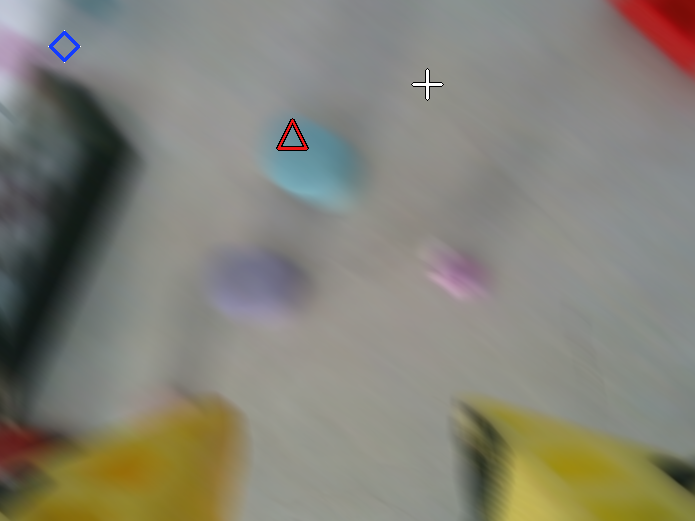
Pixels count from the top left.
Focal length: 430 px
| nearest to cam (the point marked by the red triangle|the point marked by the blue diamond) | the point marked by the red triangle |
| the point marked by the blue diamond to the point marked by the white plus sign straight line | 20.6 inches |
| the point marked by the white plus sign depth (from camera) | 8.8 inches |
